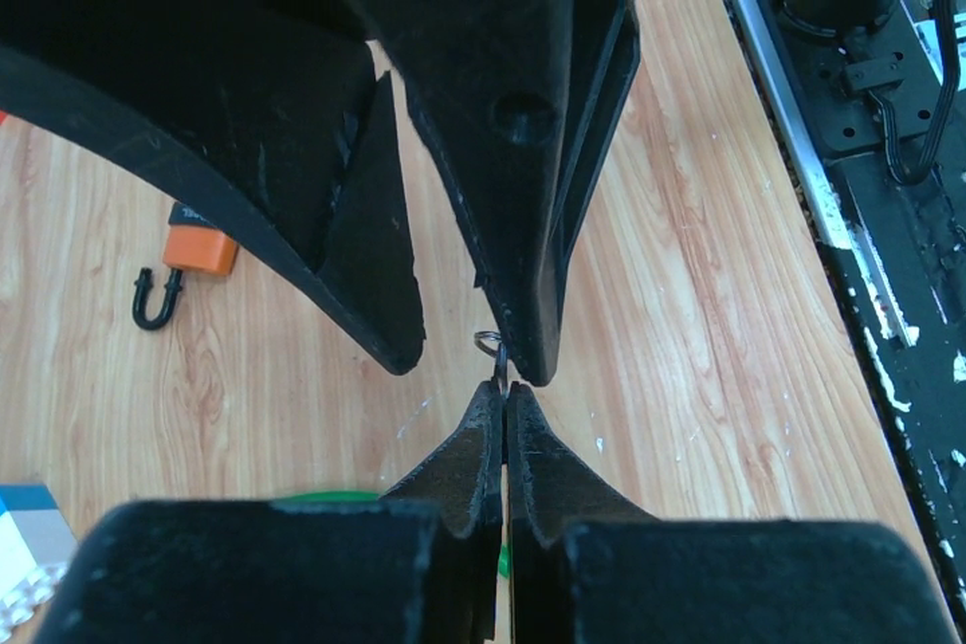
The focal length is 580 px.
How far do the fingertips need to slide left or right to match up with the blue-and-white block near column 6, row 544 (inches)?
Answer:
Estimate: 10.7 inches left.
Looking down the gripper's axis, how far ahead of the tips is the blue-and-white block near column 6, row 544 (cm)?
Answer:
2.3 centimeters in the pointing direction.
